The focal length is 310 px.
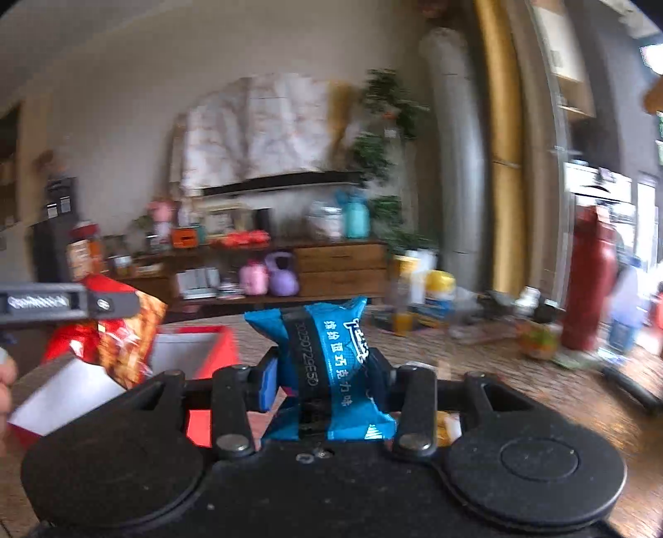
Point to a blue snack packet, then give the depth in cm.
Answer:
(331, 364), 12.5 cm

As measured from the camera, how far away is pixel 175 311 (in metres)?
2.02

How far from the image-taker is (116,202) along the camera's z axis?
2.00 meters

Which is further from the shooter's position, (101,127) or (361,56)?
(101,127)

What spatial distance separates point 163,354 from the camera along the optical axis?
0.43 m

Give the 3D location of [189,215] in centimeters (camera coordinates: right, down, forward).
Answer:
(-91.4, -44.7, 189.4)

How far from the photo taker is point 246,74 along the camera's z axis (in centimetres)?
169.3

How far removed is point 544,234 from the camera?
4.260 feet

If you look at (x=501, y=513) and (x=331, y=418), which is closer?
(x=501, y=513)

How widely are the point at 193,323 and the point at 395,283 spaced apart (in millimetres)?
486

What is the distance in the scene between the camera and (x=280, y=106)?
1.67 m

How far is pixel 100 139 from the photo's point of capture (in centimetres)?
185.1

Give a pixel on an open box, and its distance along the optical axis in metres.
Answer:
[194,351], 0.433 metres

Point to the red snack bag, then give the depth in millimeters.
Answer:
[120, 343], 187 millimeters

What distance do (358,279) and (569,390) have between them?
1.45 metres

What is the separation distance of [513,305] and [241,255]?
1705 millimetres

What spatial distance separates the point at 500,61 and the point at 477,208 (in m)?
0.86

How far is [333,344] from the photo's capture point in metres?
0.13

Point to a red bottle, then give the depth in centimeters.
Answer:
(591, 277), 38.8 centimeters

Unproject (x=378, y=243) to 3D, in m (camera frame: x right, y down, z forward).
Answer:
(0.288, -0.214, 1.701)

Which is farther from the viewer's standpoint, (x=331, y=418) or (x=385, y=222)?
(x=385, y=222)
